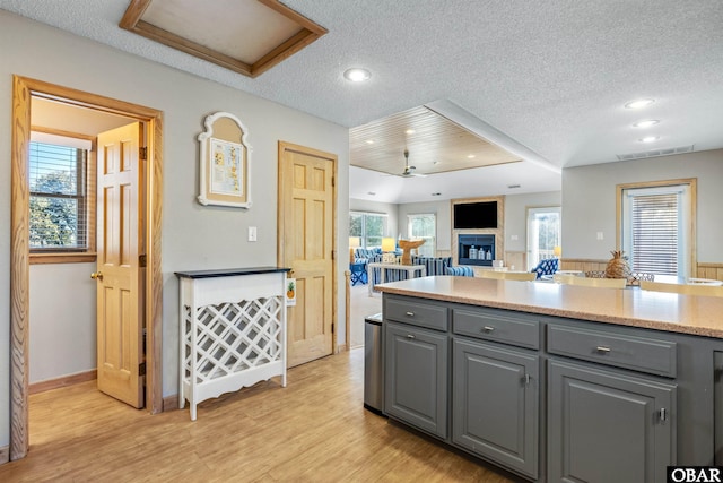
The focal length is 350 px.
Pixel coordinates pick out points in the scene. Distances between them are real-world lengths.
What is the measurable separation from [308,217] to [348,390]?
1.60 metres

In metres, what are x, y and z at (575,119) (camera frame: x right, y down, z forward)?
(2.17, -1.24, 3.58)

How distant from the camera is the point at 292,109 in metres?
3.25

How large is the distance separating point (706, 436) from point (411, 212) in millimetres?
10796

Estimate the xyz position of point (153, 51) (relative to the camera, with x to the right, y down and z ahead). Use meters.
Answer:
(-1.36, -1.24, 2.29)

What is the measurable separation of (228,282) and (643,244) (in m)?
6.16

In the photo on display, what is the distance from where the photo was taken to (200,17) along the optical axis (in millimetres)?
2037

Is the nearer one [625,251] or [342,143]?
[342,143]

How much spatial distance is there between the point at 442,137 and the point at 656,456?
4.84 metres

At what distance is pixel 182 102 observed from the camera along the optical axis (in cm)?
256

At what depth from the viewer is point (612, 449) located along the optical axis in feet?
4.66

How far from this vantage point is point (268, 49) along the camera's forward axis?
7.73 ft

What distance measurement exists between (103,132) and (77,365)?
191 cm

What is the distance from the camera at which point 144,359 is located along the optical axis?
247 cm

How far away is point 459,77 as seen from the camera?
2.64 m

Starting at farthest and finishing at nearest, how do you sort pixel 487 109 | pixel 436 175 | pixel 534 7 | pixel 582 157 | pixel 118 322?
1. pixel 436 175
2. pixel 582 157
3. pixel 487 109
4. pixel 118 322
5. pixel 534 7

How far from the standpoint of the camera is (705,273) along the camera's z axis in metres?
4.98

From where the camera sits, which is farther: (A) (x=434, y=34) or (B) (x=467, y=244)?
(B) (x=467, y=244)

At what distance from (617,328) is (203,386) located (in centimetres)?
243

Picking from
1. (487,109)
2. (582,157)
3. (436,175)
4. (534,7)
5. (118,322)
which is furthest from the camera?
(436,175)

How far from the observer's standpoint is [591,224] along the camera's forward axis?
5.84 meters

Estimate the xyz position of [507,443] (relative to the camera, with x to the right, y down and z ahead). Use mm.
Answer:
(708, 979, 1706)

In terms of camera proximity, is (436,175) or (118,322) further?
(436,175)
